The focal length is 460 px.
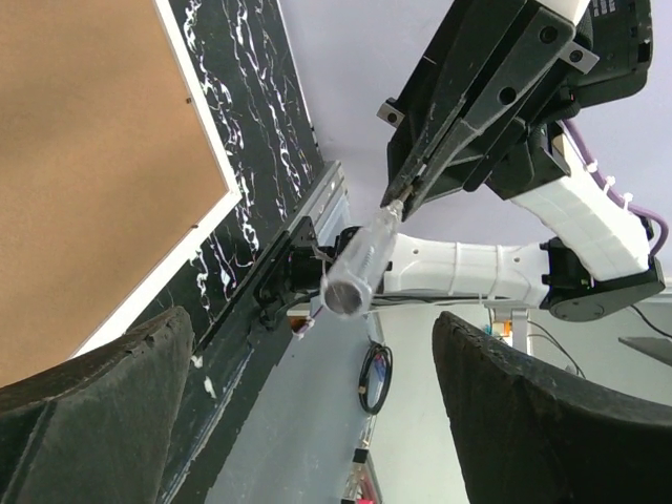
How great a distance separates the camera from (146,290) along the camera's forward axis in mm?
360

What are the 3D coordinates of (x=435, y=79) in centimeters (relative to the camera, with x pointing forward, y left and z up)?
(25.5, -5.5, 9.6)

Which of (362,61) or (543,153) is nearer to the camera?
(543,153)

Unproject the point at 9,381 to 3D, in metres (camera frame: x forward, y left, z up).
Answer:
(0.257, 0.193, -0.077)

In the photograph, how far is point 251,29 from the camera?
58.3cm

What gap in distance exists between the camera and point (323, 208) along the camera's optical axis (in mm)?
790

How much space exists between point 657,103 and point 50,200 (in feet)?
2.488

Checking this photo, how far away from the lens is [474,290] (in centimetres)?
55.8

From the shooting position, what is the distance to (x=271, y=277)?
1.956 feet

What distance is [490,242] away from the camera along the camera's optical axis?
88.7cm

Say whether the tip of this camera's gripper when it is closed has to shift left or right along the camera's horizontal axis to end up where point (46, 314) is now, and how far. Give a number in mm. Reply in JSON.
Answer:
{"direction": "left", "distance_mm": 177}

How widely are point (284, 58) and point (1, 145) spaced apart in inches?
19.05

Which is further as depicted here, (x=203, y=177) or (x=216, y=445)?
(x=216, y=445)

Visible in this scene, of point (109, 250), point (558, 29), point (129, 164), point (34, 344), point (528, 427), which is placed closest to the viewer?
point (528, 427)

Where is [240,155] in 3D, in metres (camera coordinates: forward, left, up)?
(0.548, 0.116, 0.117)

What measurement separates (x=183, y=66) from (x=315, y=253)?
0.968 feet

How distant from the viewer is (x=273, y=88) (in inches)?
25.07

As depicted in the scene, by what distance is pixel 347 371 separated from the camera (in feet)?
2.886

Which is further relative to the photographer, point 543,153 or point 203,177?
point 203,177

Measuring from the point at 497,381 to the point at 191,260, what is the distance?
40.1 centimetres

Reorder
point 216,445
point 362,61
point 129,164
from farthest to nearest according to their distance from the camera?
point 362,61 → point 216,445 → point 129,164

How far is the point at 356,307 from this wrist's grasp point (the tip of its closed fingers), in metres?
0.028

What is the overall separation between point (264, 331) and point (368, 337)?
18.45 inches

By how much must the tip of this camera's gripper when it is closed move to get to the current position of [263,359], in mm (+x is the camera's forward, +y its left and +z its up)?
(426, 85, -118)

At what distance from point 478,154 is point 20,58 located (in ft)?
0.936

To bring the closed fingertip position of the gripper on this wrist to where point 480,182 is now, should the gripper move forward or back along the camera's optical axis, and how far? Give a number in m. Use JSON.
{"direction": "forward", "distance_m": 0.131}

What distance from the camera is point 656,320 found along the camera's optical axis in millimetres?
806
